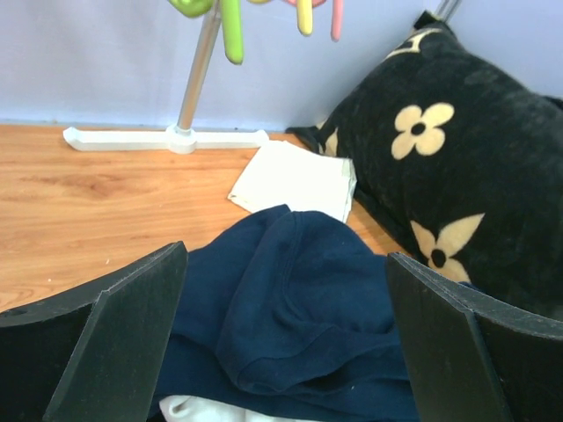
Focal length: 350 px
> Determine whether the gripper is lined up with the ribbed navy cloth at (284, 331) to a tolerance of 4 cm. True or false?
false
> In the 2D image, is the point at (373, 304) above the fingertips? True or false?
false
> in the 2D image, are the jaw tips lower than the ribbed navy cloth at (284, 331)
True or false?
false
